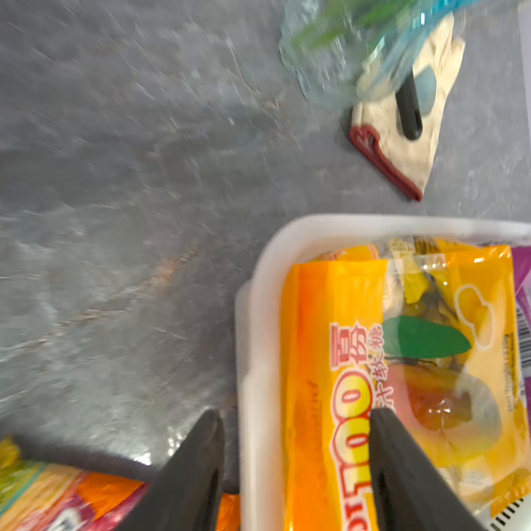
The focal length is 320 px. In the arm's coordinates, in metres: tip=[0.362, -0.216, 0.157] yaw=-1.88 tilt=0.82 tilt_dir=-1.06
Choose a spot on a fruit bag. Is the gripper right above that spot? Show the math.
Fruit bag: at (399, 319)
Spot straight below the gripper: (240, 392)
Offset right in the image ≈ 0.076 m
Offset up in the image ≈ 0.023 m
Image right, in the arm's axes = (cos(yaw), sin(yaw)) = (cos(-1.88), sin(-1.88)) = (-0.304, -0.953)
Image up, in the arm's axes = (-sin(yaw), cos(yaw)) = (0.953, -0.304)
Move = offset right × image right + offset up × image up = 0.076 × (-0.304, -0.953) + 0.023 × (0.953, -0.304) = (-0.001, -0.079) m
Goal = tip + move = (0.362, -0.216) + (-0.001, -0.079) = (0.361, -0.295) m
Distance to move = √((-0.001)² + (-0.079)²) = 0.079 m
Lined up (within 0.02 m)? 0.079 ≥ 0.02, so no
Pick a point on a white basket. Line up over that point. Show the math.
White basket: at (312, 236)
Spot straight below the gripper: (240, 392)
Offset right in the image ≈ 0.031 m
Offset up in the image ≈ 0.059 m
Image right, in the arm's axes = (cos(yaw), sin(yaw)) = (cos(-1.88), sin(-1.88)) = (-0.304, -0.953)
Image up, in the arm's axes = (-sin(yaw), cos(yaw)) = (0.953, -0.304)
Move = offset right × image right + offset up × image up = 0.031 × (-0.304, -0.953) + 0.059 × (0.953, -0.304) = (0.047, -0.047) m
Goal = tip + move = (0.362, -0.216) + (0.047, -0.047) = (0.409, -0.263) m
Distance to move = √(0.047² + (-0.047)²) = 0.066 m
Lined up before the move (within 0.02 m)? 0.066 ≥ 0.02, so no
